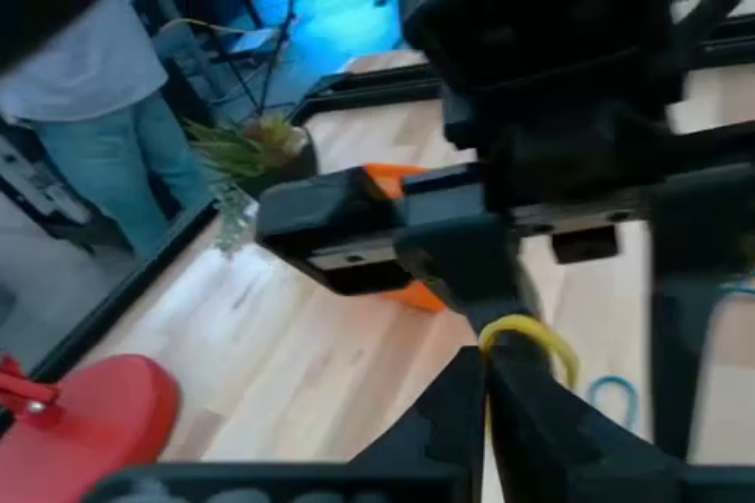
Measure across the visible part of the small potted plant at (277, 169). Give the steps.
Physical size ≈ 12.2 cm
Edge pixels: (210, 187), (316, 160)
Size in the image = √((316 − 210)² + (187 − 160)²) = 109 px
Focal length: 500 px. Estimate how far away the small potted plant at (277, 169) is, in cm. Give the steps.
Distance = focal length × physical size ÷ size in the image = 500 × 12.2 ÷ 109 = 56.0 cm
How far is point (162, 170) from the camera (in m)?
1.810
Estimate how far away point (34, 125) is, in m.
1.466
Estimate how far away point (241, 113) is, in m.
3.369
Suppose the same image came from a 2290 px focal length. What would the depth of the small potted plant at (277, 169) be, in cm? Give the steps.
Distance = focal length × physical size ÷ size in the image = 2290 × 12.2 ÷ 109 = 256.3 cm
